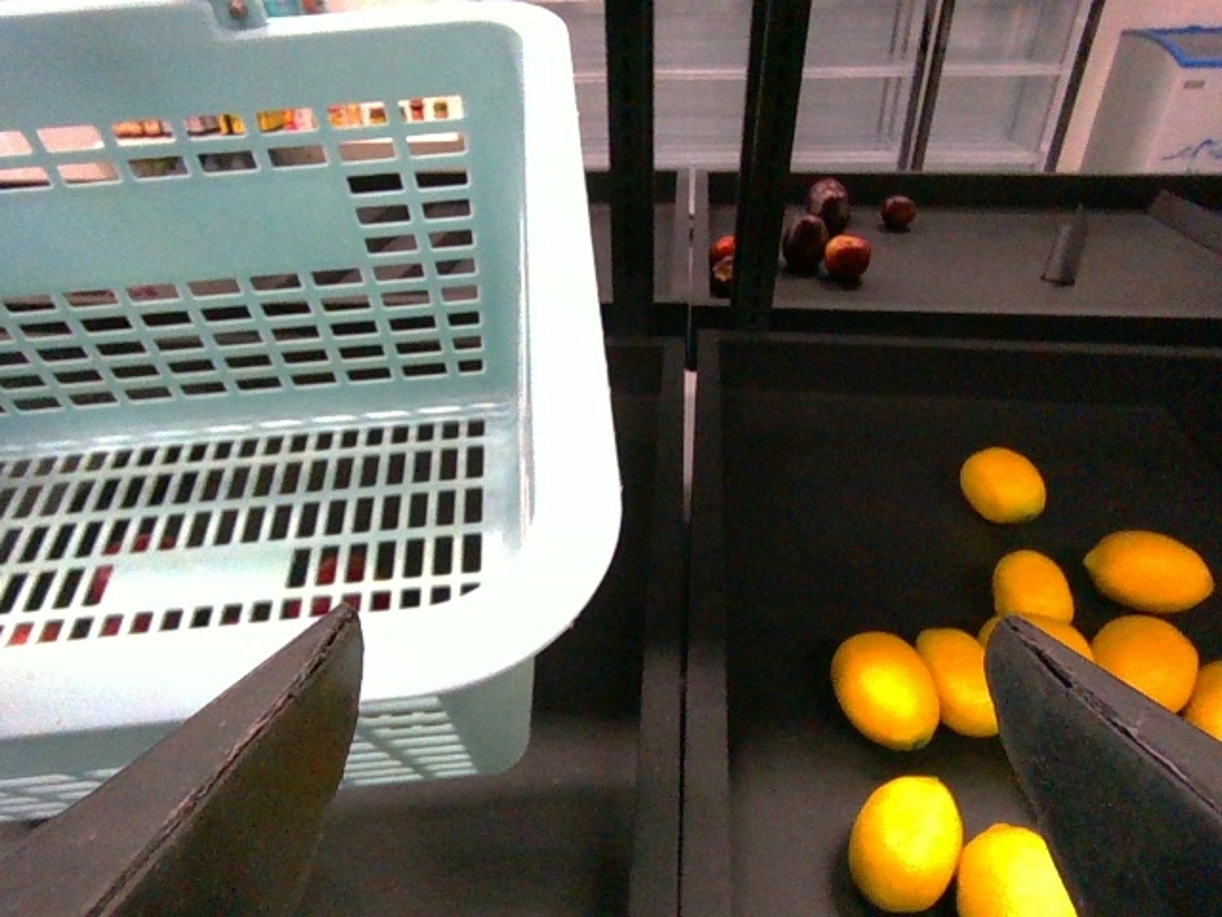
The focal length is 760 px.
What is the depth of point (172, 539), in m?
0.363
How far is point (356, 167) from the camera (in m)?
0.308
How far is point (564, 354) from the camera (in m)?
0.180
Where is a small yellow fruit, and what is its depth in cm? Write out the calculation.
Location: (881, 677)
Edges: (846, 711), (926, 671)
Size in pixels = √((926 - 846)² + (711 - 671)²) = 89 px
Actual size ≈ 5.9 cm
Distance from the camera = focal length · actual size / size in pixels = 760 · 5.9 / 89 = 50.4 cm
